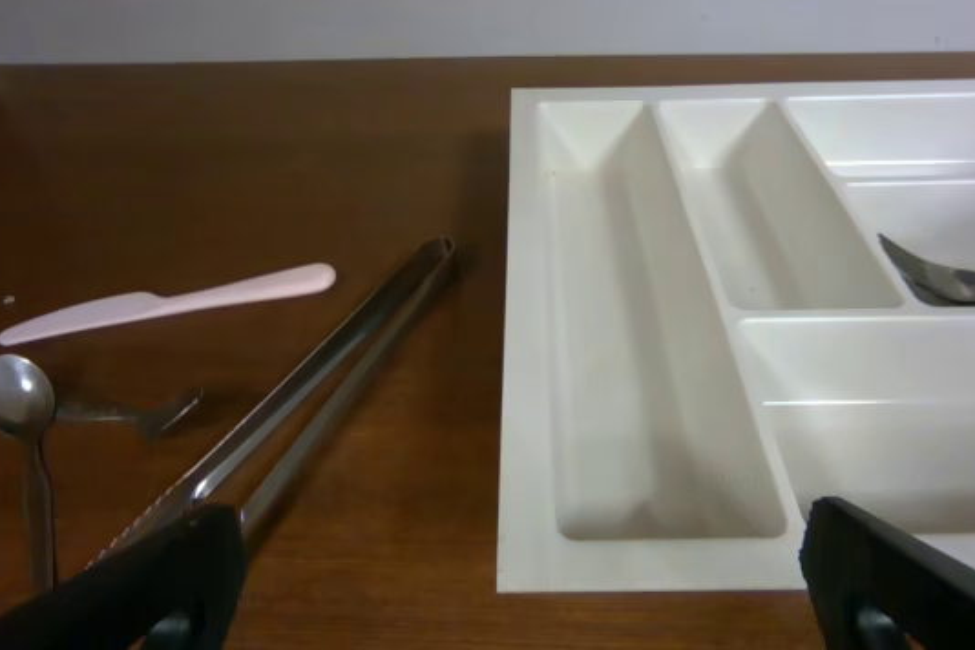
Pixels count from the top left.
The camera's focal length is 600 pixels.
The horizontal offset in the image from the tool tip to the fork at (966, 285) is 9.5 inches to the right.
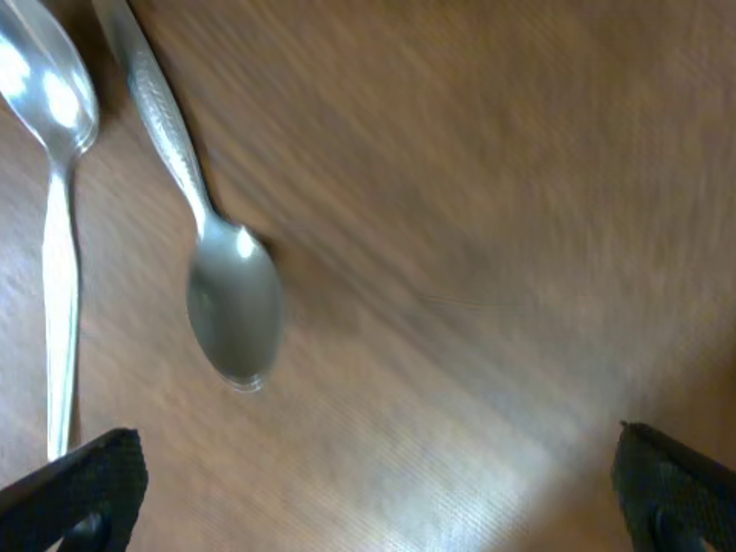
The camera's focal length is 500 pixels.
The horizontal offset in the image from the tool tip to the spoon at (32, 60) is 3.4 inches to the left.
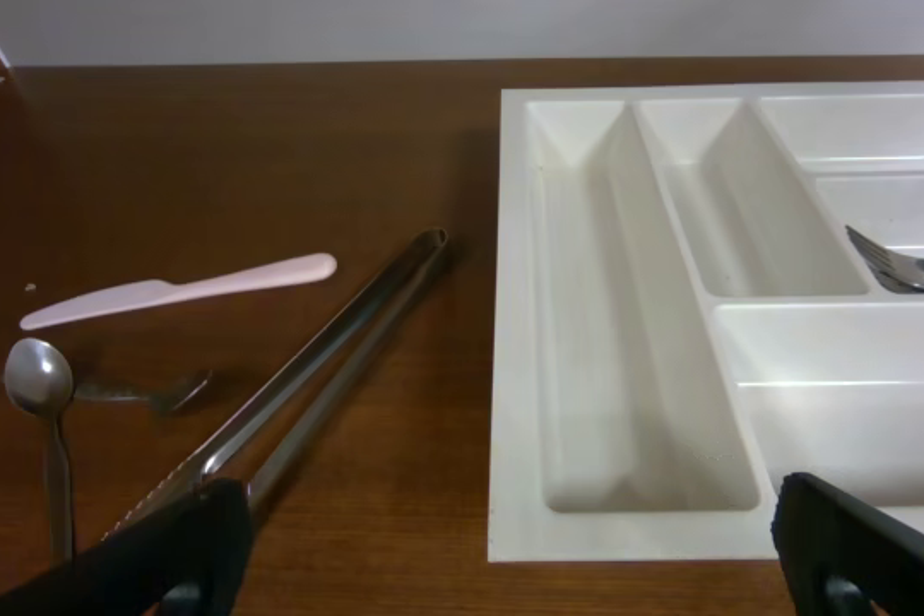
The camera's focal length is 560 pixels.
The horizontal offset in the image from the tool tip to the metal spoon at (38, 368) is 9.1 inches to the left.
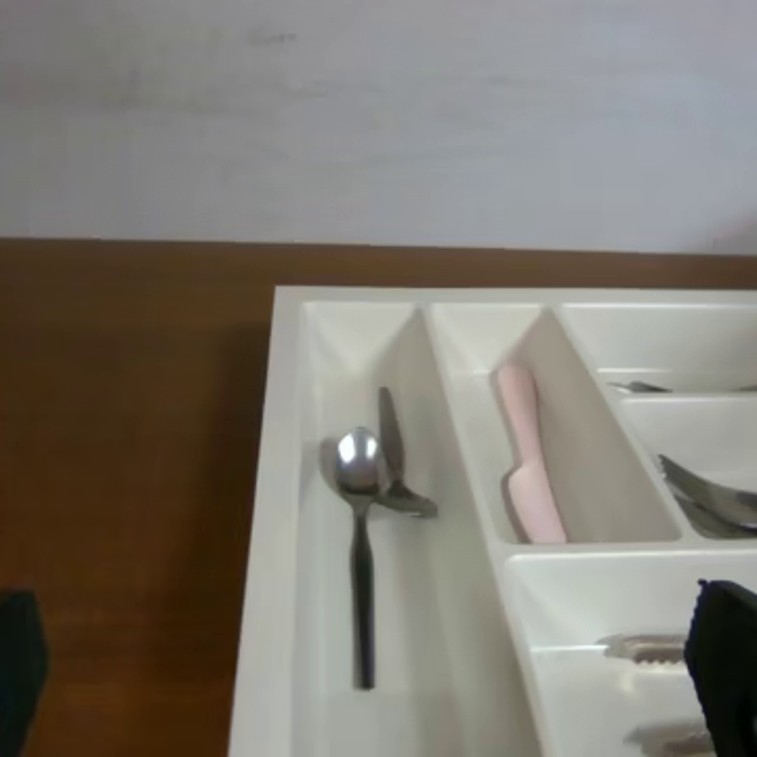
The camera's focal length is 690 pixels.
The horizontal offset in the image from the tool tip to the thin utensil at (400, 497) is 0.6 inches to the right.
